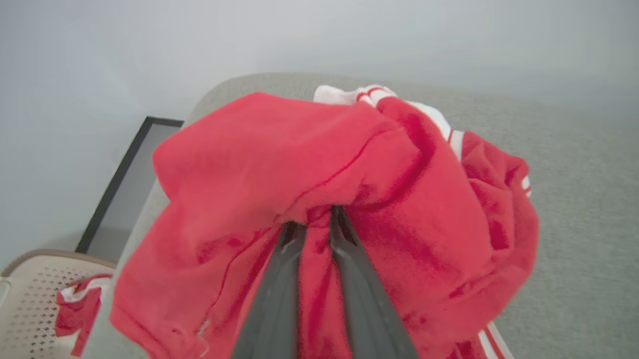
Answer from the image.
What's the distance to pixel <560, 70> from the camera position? About 305 millimeters
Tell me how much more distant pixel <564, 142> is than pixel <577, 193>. About 37 millimeters
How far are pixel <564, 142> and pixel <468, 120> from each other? About 111 millimeters
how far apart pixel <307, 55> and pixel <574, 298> About 397 millimeters
